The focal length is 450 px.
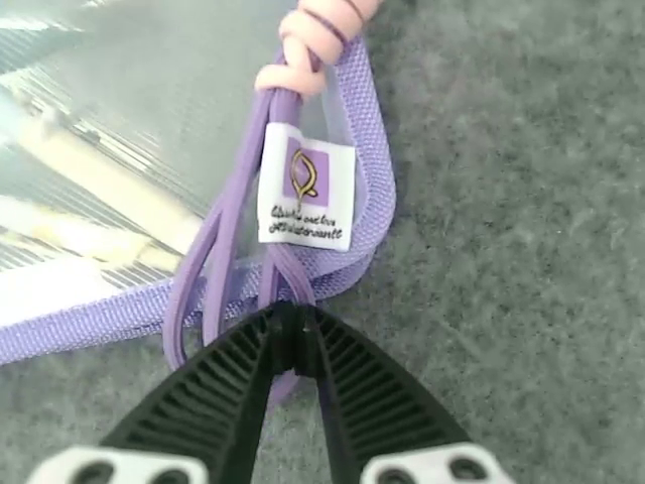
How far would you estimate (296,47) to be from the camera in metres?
0.12

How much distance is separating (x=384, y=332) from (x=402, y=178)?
0.05 m

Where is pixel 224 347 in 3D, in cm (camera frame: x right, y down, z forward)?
(-2.6, 2.5, 10.8)

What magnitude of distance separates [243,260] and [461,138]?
0.250 feet

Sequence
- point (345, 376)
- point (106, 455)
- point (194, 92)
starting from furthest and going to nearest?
point (194, 92) → point (345, 376) → point (106, 455)

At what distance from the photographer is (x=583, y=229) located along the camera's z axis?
13.6 cm

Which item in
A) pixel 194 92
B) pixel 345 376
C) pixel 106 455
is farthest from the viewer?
pixel 194 92

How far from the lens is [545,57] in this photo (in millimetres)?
144

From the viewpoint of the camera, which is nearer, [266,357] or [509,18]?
[266,357]

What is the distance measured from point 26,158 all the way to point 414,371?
136 mm

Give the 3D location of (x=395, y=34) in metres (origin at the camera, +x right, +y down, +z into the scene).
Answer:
(0.020, -0.067, 0.146)

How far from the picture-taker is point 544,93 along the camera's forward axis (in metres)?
0.14

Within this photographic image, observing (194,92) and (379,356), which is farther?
(194,92)

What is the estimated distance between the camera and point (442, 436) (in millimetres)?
82

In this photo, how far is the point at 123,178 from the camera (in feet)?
0.46

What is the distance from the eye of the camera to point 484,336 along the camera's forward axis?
0.13m

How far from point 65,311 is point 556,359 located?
0.14 m

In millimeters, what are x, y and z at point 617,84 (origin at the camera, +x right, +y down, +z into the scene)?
(89, -49, 142)

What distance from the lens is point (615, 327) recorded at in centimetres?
13.1

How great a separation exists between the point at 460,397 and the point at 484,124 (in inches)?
3.24

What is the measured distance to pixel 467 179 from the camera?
0.455ft

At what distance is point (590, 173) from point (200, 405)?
0.414ft

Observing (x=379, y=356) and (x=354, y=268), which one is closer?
(x=379, y=356)
